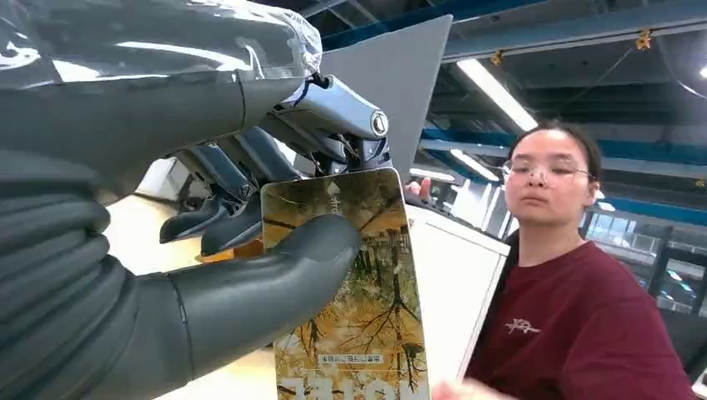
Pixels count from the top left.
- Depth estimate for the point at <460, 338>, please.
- Roughly 0.483 m.
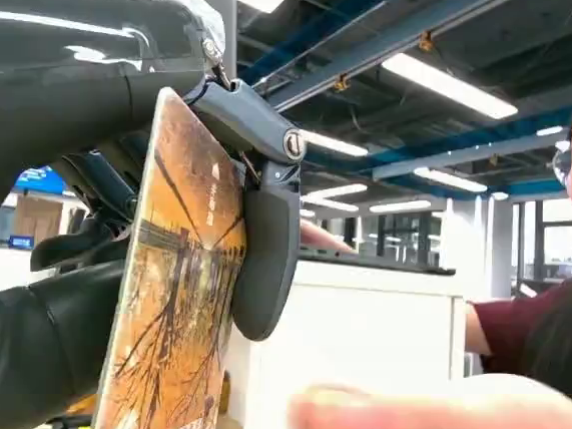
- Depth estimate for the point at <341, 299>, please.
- Roughly 0.294 m.
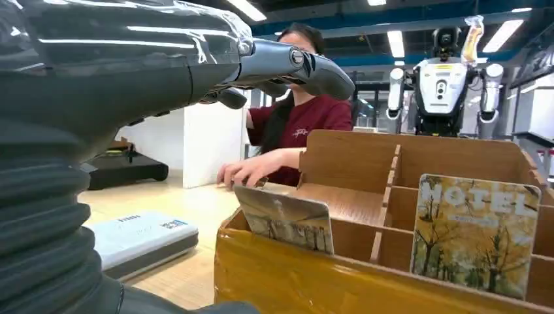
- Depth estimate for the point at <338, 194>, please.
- Roughly 0.285 m.
